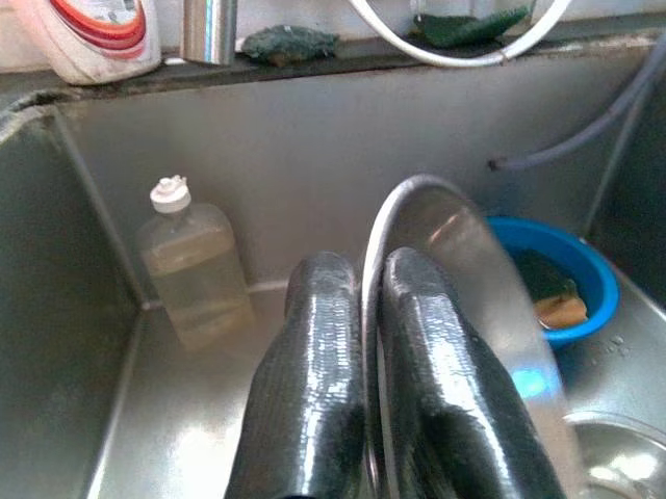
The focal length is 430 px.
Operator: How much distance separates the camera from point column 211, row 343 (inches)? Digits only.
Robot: 15.3
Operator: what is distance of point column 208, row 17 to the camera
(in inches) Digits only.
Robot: 6.6
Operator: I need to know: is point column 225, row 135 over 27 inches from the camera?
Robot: No.
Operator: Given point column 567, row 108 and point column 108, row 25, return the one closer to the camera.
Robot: point column 108, row 25
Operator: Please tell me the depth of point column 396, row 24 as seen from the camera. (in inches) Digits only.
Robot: 14.1
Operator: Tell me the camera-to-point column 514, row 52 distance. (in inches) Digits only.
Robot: 12.9
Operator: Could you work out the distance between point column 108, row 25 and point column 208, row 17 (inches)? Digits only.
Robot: 7.0
